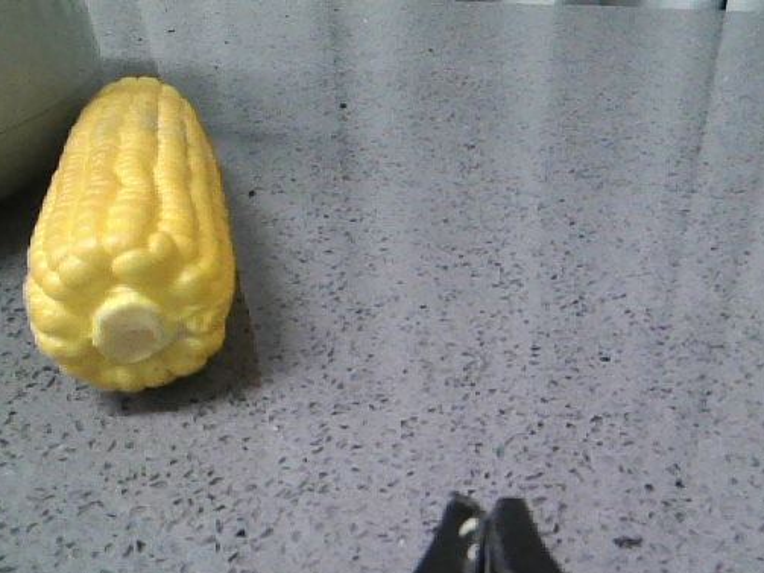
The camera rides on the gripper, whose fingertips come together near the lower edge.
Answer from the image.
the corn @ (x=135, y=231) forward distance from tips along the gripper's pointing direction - 7.6 centimetres
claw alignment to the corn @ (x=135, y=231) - left by 8.1 centimetres; up by 3.5 centimetres
